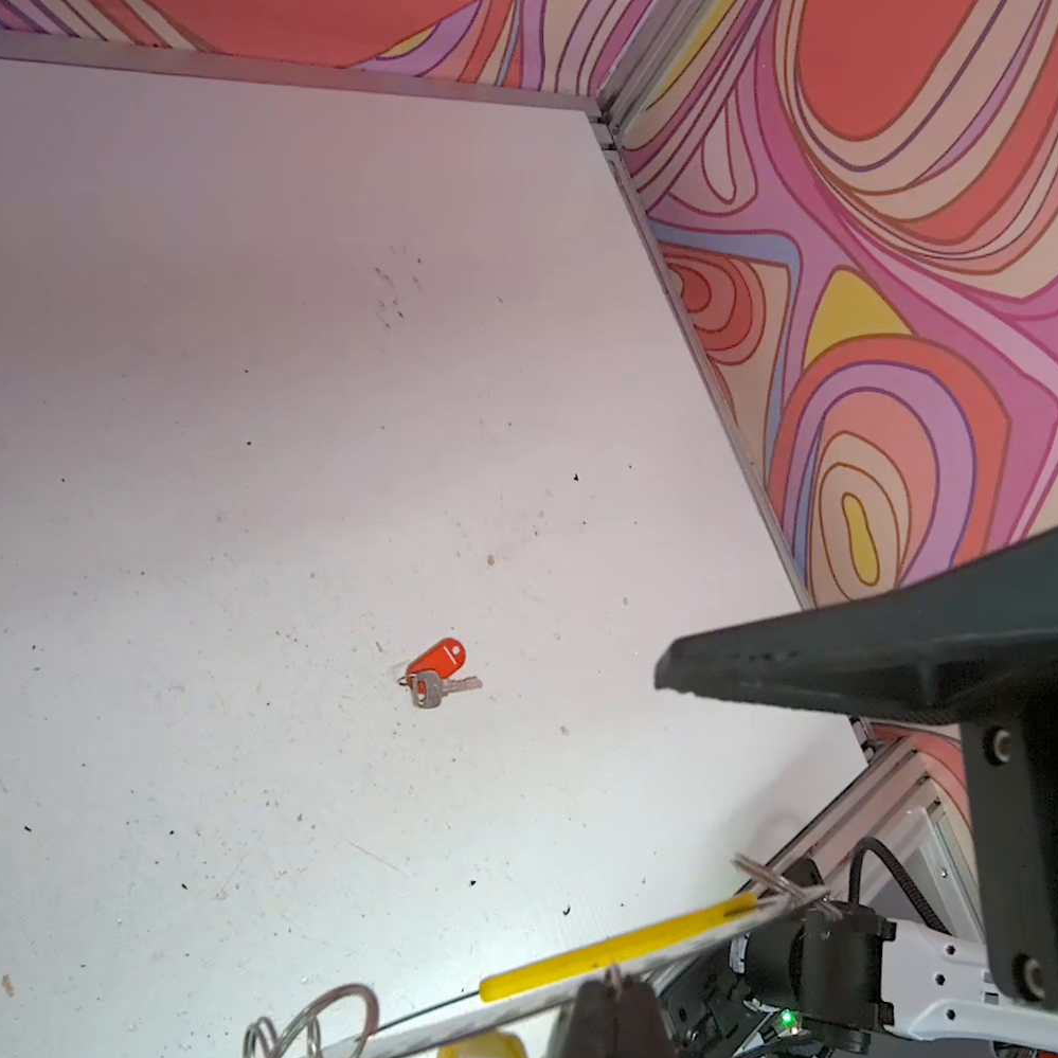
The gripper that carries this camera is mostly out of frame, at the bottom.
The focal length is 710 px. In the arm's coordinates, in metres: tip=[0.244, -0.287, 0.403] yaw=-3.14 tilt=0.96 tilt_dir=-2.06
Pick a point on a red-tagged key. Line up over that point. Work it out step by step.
Red-tagged key: pixel (446, 659)
Where the gripper would land: (212, 931)
Gap right in the picture ~ 0.121 m
Gap up in the picture ~ 0.168 m
Picture right, in the arm's axes = (cos(yaw), sin(yaw)) = (cos(-3.14), sin(-3.14)) = (-1.000, -0.002)
Picture up, in the arm's axes = (-sin(yaw), cos(yaw)) = (0.002, -1.000)
Move = gap right * picture right + gap up * picture up = 0.121 * (-1.000, -0.002) + 0.168 * (0.002, -1.000) = (-0.121, -0.168) m
Target = tip + move = (0.244, -0.287) + (-0.121, -0.168) = (0.123, -0.455) m
Length of the move = sqrt((-0.121)**2 + (-0.168)**2) = 0.207 m
Lined up already (within 0.02 m)? 0.207 >= 0.02, so no
